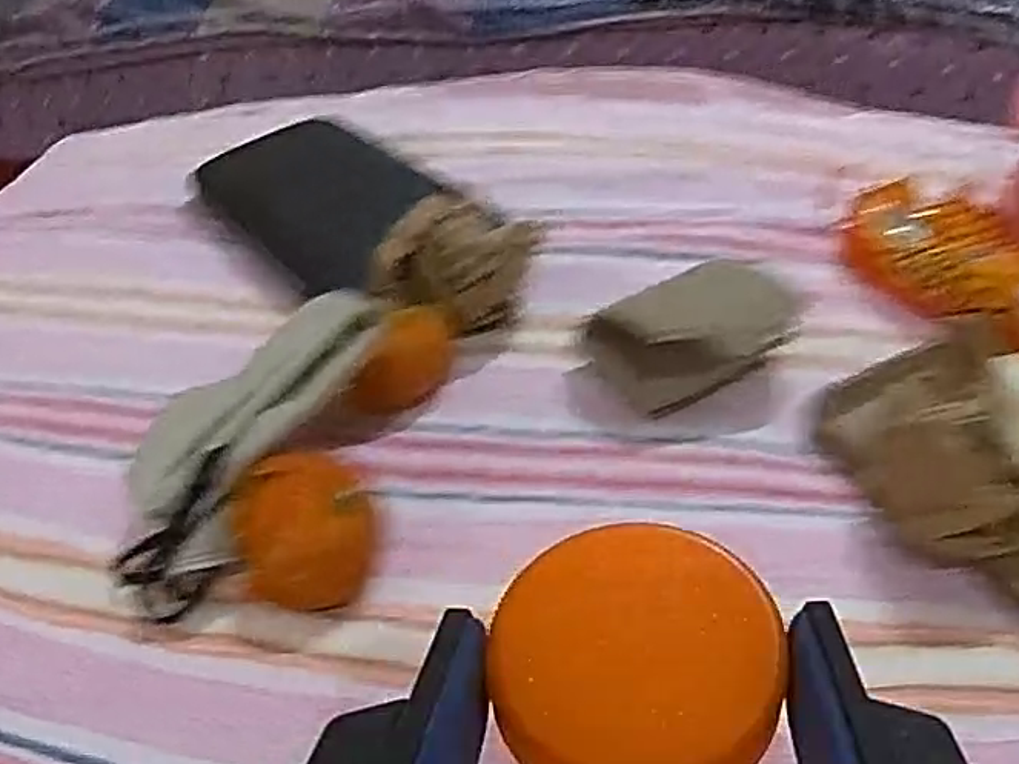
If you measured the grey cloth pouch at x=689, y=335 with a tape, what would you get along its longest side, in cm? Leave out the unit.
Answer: 6.2
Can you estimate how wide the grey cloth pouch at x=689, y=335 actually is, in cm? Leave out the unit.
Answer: 3.7
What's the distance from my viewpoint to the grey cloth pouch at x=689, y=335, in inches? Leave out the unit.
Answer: 10.6
